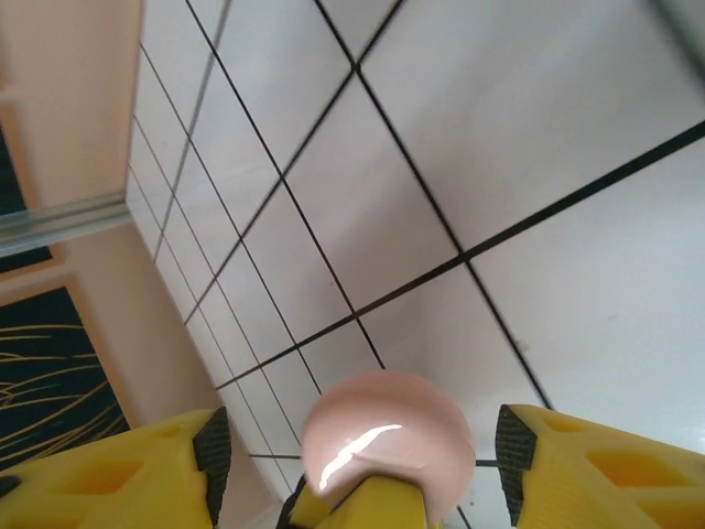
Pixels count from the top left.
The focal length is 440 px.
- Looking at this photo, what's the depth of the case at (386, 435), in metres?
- Roughly 0.112 metres.
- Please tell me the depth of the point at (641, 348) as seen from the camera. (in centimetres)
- Roughly 14.6 centimetres.
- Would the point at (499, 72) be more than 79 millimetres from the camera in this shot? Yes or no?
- Yes.
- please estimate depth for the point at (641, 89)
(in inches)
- Roughly 4.8 inches.
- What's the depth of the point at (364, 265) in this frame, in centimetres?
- Roughly 24.7 centimetres.
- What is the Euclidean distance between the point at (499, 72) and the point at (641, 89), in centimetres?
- Roughly 4.6 centimetres.
